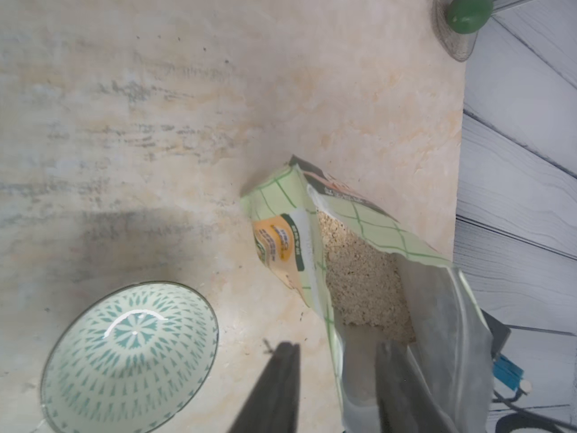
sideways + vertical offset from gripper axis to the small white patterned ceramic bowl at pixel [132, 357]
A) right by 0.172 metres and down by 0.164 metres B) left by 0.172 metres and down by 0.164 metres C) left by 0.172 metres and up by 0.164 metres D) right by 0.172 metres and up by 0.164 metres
B
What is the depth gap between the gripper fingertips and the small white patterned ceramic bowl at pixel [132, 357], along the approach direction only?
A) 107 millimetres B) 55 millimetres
A
